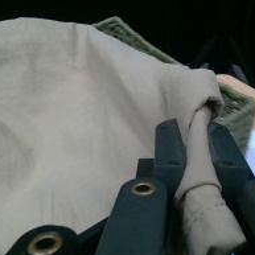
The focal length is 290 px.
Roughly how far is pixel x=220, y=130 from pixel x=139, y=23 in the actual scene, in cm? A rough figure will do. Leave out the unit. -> 114
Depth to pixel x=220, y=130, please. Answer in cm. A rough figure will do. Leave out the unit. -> 10
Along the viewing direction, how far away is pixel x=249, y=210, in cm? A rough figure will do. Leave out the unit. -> 6
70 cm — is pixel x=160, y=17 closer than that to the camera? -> No
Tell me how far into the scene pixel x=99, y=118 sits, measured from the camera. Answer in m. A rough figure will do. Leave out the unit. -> 0.20
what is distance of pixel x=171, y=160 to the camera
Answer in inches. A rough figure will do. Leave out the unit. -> 3
